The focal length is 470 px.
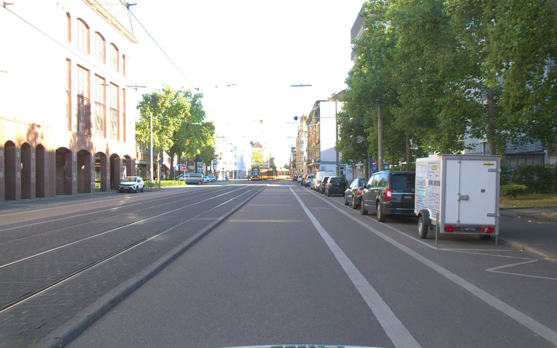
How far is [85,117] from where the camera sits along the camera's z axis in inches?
1615

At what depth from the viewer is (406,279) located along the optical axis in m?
7.05

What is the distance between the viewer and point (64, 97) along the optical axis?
36.3m

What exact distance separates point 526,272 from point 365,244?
143 inches

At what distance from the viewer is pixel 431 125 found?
27.8 m

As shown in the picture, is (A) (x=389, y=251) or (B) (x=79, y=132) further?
(B) (x=79, y=132)

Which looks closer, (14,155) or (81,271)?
(81,271)

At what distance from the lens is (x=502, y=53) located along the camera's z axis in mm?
12800

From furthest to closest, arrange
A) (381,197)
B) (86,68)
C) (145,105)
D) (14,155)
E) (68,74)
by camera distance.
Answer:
(145,105)
(86,68)
(68,74)
(14,155)
(381,197)

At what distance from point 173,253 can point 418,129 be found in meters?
23.2

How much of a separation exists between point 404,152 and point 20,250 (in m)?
33.4

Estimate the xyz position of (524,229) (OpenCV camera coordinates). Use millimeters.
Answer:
(6653, 1528, 12909)

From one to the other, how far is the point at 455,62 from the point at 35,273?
20.8 metres

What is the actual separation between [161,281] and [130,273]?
1.85ft

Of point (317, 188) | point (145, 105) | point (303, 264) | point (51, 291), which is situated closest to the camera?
point (51, 291)

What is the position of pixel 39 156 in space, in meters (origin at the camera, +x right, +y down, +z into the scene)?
(-17.28, -1.00, 33.19)

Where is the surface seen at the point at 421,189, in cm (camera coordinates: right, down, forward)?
(386, 50, 1308)

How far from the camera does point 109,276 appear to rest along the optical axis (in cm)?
684

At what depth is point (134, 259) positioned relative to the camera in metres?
8.12

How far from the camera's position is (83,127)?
132 feet

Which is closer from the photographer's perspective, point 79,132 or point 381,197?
point 381,197

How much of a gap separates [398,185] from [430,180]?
3482mm

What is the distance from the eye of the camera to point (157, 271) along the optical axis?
7132 millimetres
